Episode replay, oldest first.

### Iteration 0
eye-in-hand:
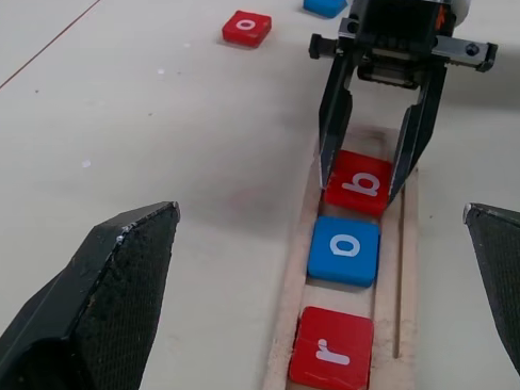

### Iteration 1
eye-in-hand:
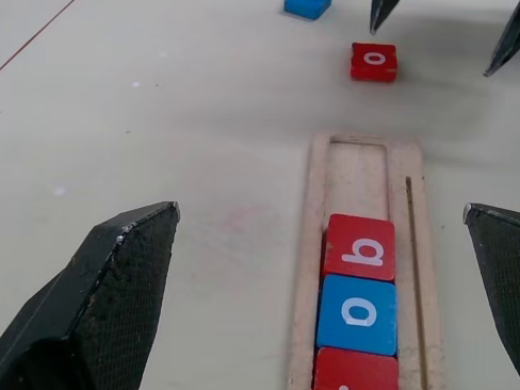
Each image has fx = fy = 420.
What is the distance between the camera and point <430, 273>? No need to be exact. About 18 centimetres from the camera.
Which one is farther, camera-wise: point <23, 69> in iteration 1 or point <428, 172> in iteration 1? It's point <23, 69> in iteration 1.
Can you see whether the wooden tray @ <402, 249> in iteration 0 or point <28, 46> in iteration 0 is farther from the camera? point <28, 46> in iteration 0
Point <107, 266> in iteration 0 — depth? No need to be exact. Looks like 7 centimetres.
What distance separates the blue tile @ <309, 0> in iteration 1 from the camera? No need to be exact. The camera is 31 centimetres from the blue tile @ <309, 0> in iteration 1.
